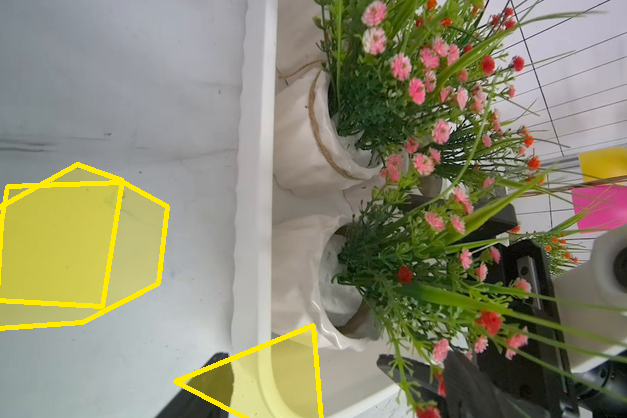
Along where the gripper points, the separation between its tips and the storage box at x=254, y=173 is 8.4 centimeters.
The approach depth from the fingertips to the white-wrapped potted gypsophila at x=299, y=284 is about 6.4 centimeters.
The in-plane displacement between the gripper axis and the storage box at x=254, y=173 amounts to 4.4 centimeters left and 3.4 centimeters up.
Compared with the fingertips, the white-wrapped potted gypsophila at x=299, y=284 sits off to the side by 2.0 centimeters left.
